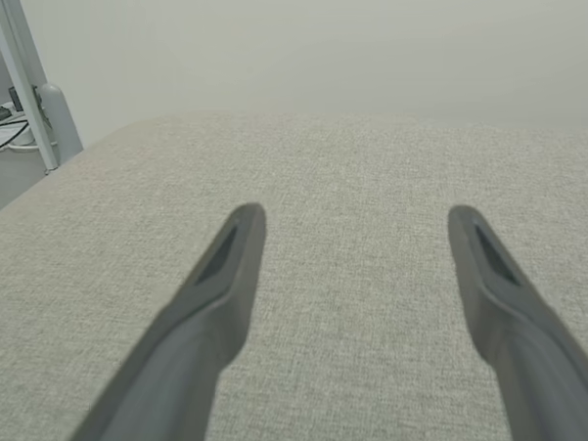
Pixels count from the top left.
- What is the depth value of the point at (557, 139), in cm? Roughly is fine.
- 36 cm
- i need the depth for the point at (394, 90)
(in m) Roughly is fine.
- 0.72 m
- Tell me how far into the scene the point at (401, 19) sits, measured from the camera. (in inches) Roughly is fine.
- 26 in
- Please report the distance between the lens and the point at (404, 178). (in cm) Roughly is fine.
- 32 cm
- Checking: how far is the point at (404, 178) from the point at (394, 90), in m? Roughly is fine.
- 0.43 m
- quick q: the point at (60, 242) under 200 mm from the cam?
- no
